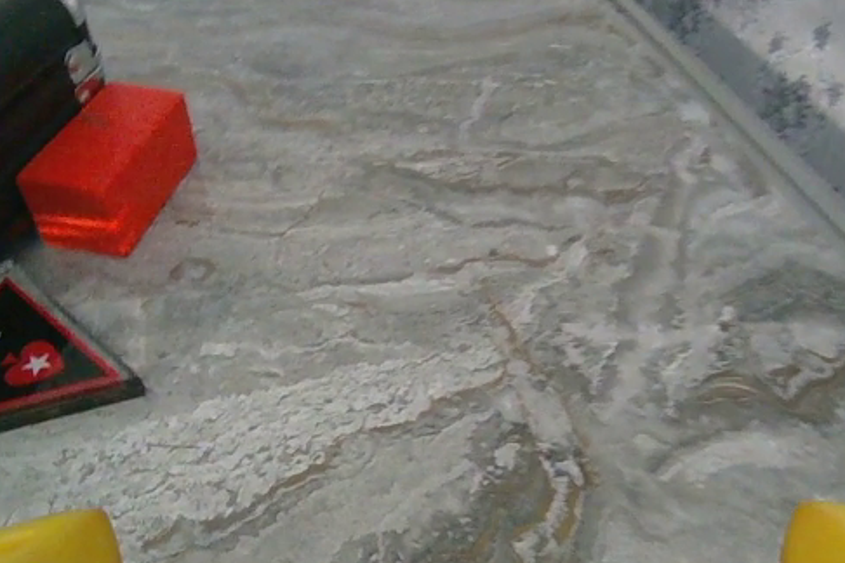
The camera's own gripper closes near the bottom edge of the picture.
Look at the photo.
(1) How far do the fingertips need to slide left or right to match up with the red block? Tell me briefly.
Solution: 109 millimeters left to line up with the red block.
(2) Sideways adjustment for the triangular label? Tell me briefly.
Solution: 124 millimeters left to line up with the triangular label.
(3) Please estimate how far the red block lies ahead of the gripper tips along its pointing axis. Answer in a sentence.
Solution: It's 142 millimeters.
(4) In the wrist cam view, is the red block up or down from where the gripper points, and by how much? Tell me briefly.
Solution: 14 millimeters up.
